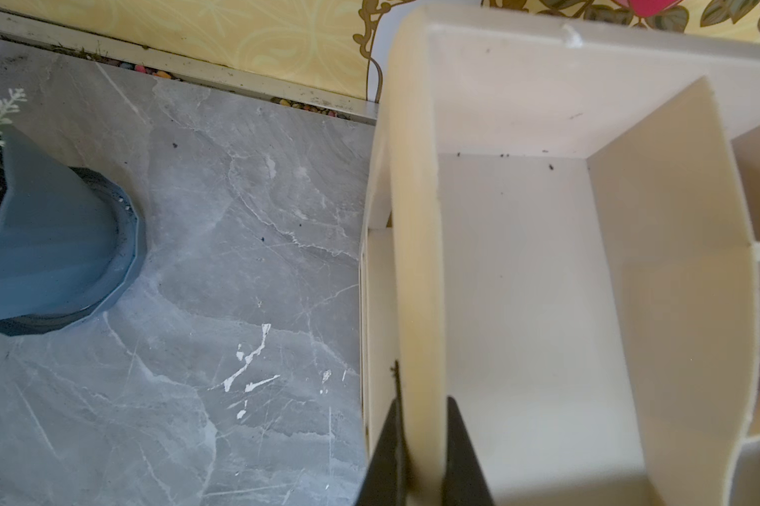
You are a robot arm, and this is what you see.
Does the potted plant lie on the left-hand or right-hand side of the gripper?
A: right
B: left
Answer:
B: left
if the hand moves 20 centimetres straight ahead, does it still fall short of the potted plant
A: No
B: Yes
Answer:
A: No
